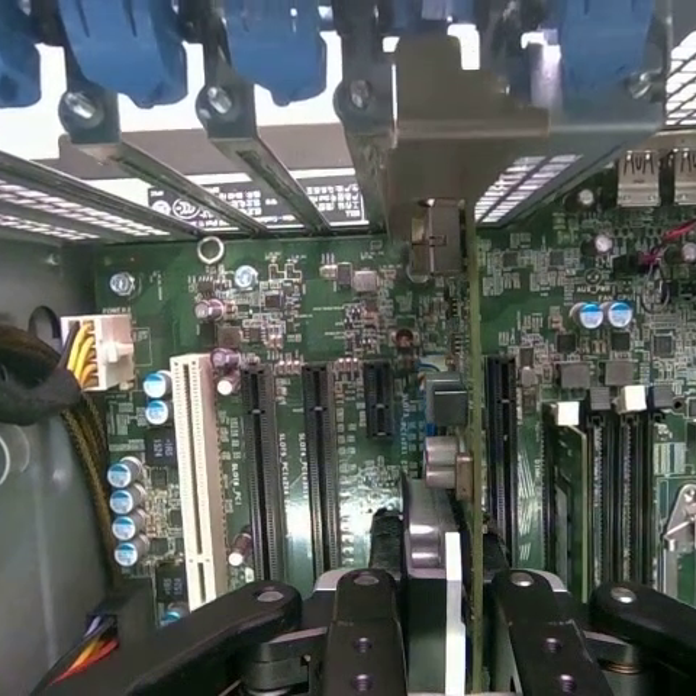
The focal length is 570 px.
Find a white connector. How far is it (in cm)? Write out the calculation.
Location: (108, 363)
Edge pixels: (95, 316), (100, 391)
Span in the image = sqrt((100 - 95)^2 + (391 - 316)^2) = 75 px
Real span: about 2.3 cm
Depth = focal length * real span / span in the image = 570 * 2.3 / 75 = 17.5 cm
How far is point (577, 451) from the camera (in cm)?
17.0
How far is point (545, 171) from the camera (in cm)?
10.9
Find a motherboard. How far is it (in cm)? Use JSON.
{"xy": [672, 419], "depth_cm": 19.8}
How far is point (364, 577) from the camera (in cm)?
10.7
